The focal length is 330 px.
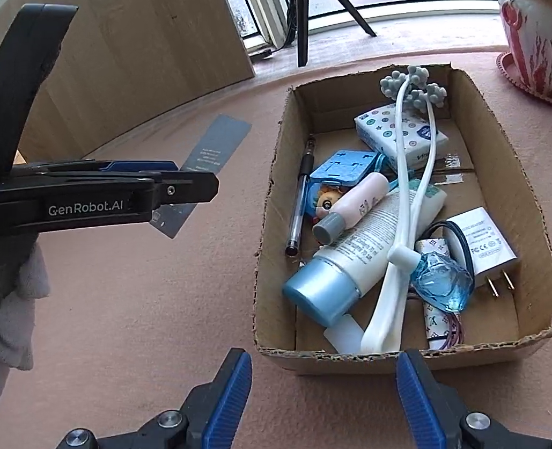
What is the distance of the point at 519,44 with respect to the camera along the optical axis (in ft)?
0.84

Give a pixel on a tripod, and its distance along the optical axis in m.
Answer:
(304,0), 0.421 m

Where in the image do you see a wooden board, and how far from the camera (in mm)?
(134, 30), 448 mm

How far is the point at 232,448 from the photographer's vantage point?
193 mm

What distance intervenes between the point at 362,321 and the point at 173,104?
1.633 feet

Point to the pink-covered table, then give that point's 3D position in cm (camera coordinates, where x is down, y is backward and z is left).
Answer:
(134, 327), at (9.3, -28.9, 13.9)

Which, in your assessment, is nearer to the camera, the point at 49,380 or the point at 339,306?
the point at 339,306

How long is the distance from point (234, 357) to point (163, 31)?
20.98 inches

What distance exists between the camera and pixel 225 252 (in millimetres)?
299

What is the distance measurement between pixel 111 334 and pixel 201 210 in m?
0.16

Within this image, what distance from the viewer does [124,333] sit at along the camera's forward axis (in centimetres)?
29.0

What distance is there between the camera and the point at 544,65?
0.800 feet

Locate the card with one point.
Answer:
(215, 156)

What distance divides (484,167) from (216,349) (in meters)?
0.26

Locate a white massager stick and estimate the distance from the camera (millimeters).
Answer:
(406, 207), 203 millimeters

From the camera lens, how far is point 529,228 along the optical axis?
0.16 meters

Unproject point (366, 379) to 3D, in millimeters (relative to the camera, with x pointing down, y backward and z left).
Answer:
(100, -192, -57)

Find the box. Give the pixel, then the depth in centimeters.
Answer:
(278, 197), 24.3 centimeters

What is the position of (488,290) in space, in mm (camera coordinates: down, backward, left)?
(41, -186, -142)

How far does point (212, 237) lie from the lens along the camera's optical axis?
1.039ft

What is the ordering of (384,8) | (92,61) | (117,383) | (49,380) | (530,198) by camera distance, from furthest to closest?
(384,8) → (92,61) → (49,380) → (117,383) → (530,198)

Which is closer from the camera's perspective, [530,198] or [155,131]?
[530,198]

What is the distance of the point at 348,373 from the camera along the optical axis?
180mm
